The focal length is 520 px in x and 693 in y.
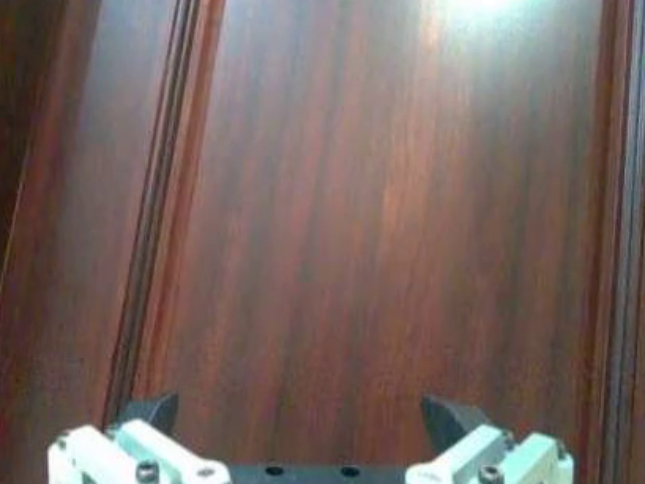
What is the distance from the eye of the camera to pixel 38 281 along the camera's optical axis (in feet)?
1.30

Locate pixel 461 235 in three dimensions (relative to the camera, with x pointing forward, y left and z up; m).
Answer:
(0.440, -0.113, 0.004)

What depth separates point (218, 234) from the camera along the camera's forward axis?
1.406ft

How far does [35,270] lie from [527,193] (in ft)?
1.34

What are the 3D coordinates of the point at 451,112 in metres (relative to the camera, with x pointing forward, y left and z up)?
(0.453, -0.109, 0.084)

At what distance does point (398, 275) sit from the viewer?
43.3 cm

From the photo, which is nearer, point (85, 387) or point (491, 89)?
point (85, 387)

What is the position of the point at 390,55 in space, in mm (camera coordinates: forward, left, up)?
(457, -57, 123)

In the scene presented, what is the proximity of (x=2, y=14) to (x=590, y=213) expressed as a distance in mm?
476

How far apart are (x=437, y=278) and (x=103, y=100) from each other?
0.30 metres

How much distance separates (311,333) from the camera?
16.66 inches

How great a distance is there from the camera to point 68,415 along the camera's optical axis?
393 mm

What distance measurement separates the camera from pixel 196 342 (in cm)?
41.7

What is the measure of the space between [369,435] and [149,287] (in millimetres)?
202

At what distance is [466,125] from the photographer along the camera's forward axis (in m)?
0.45

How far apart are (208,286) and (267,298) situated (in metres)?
0.05

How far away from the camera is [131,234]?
16.40 inches

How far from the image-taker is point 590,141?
1.492 ft

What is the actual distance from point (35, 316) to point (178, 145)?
15.7cm
